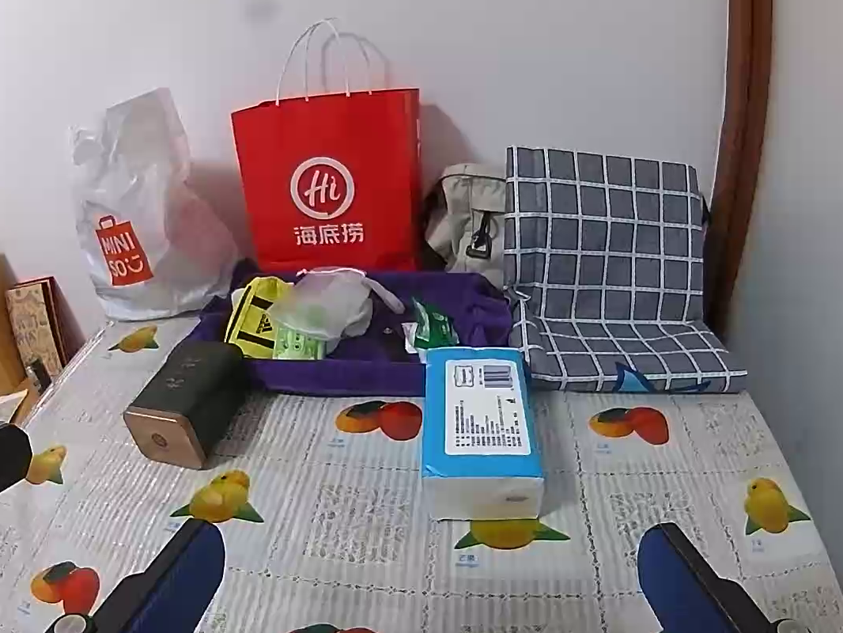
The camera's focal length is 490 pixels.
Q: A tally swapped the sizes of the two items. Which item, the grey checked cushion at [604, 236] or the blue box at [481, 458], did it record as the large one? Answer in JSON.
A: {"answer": "the blue box"}
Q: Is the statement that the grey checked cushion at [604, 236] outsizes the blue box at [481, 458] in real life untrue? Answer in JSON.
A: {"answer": "no"}
